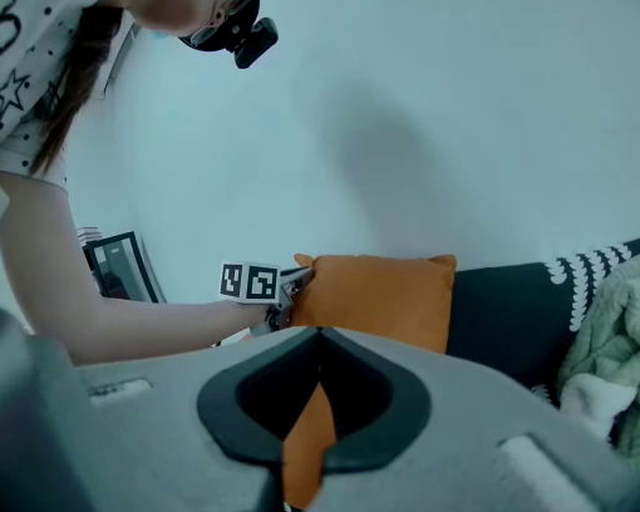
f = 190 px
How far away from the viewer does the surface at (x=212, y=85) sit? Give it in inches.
18.3 in
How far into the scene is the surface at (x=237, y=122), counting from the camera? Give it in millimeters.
480 mm
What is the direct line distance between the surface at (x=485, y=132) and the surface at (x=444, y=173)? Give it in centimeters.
12.8 cm
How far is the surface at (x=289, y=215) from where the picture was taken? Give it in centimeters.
52.4 cm
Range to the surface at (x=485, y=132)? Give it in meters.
0.265 m
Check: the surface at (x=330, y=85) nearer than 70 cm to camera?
yes
